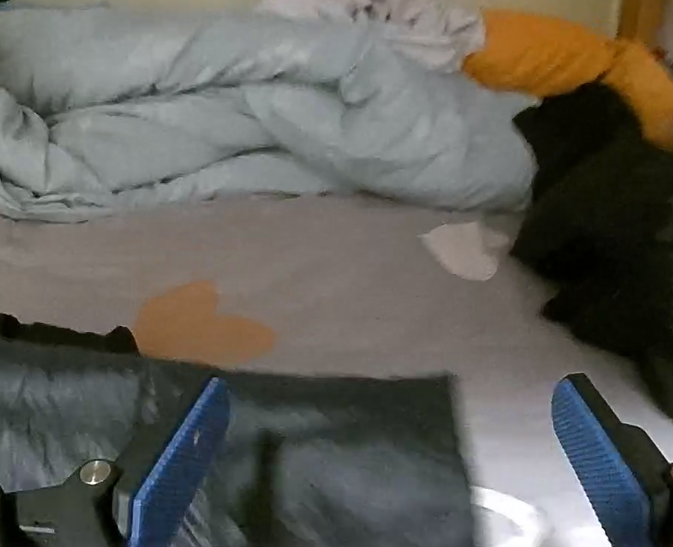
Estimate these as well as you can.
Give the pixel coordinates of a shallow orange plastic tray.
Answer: Not in this picture.
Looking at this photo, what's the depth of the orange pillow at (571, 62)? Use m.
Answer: ~0.674 m.
